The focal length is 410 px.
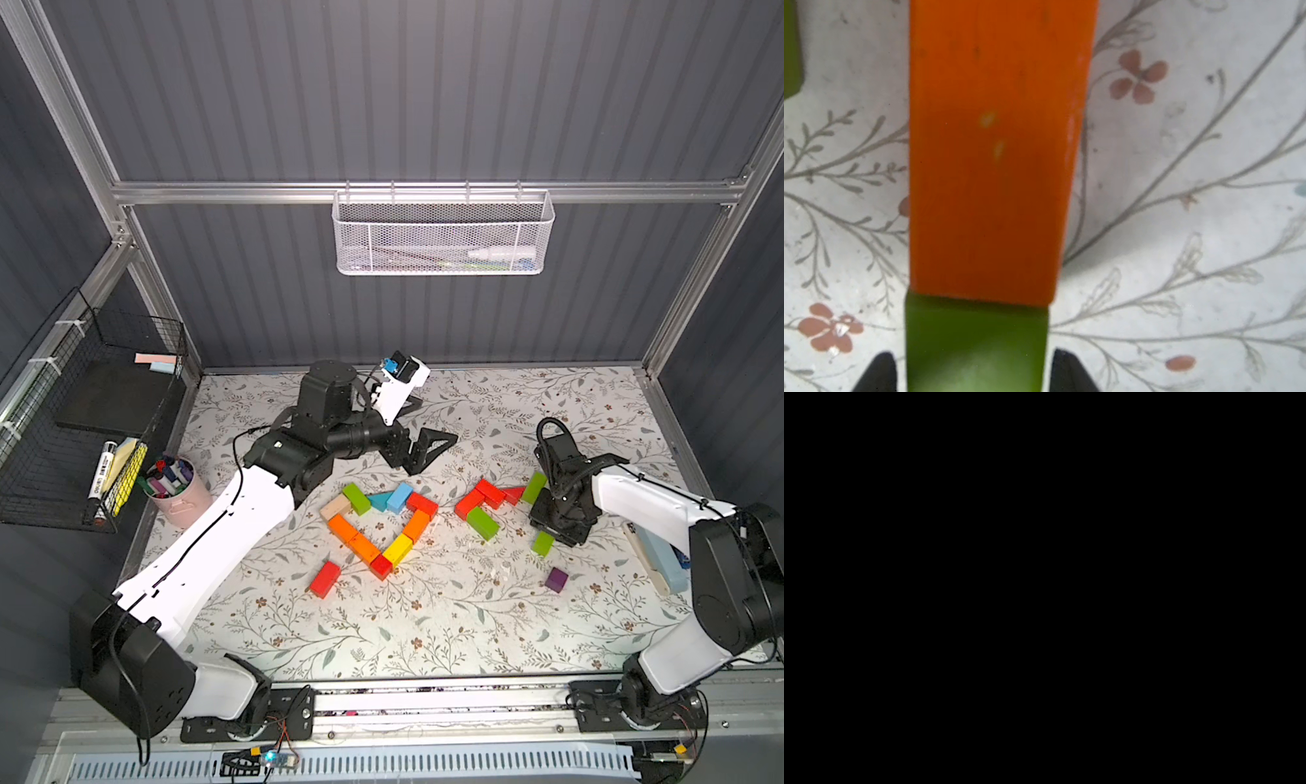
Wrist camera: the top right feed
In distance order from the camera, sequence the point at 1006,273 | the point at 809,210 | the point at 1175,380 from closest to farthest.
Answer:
the point at 1006,273 < the point at 809,210 < the point at 1175,380

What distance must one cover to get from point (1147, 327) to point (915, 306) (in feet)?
0.232

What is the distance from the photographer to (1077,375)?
0.299ft

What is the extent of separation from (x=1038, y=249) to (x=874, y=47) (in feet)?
0.185

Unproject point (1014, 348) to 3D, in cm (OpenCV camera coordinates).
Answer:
(-0.7, 2.9, 8.7)

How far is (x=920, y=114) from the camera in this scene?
0.216ft

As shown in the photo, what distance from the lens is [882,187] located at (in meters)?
0.102

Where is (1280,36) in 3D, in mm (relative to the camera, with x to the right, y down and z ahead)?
(50, -32, 94)

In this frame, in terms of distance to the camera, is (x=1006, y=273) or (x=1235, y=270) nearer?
(x=1006, y=273)

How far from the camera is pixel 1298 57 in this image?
96 millimetres

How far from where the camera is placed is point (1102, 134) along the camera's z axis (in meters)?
0.100

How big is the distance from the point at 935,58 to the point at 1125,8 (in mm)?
47

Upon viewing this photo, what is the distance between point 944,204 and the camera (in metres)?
0.073

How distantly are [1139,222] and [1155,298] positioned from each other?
23mm

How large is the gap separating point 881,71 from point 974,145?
1.53 inches

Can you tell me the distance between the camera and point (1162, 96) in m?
0.097

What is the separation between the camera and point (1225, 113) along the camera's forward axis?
0.329ft

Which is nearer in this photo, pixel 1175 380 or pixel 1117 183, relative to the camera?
pixel 1117 183

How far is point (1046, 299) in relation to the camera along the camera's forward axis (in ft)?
0.271

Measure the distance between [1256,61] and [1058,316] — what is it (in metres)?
0.078

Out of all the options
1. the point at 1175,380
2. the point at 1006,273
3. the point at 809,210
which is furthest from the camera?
the point at 1175,380

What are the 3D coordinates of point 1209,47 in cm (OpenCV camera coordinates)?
(3.5, -3.1, 9.4)

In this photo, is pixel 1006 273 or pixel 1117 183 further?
pixel 1117 183
